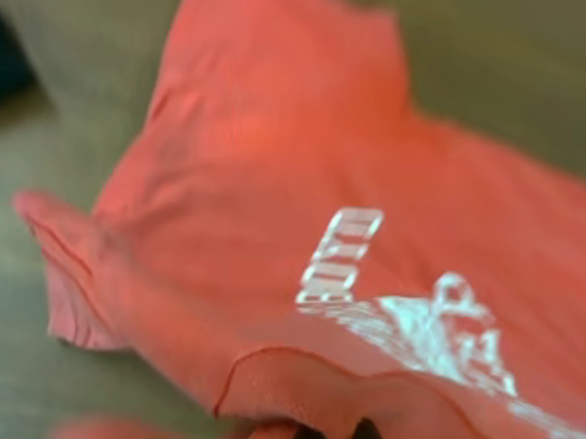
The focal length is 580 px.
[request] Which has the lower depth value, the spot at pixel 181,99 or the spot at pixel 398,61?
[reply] The spot at pixel 181,99.
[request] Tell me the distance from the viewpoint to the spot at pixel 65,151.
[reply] 408 mm.
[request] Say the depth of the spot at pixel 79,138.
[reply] 414 mm.
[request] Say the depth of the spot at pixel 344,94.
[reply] 487 mm.
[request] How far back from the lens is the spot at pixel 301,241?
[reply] 437 mm.
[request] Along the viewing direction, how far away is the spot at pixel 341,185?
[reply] 461 mm.
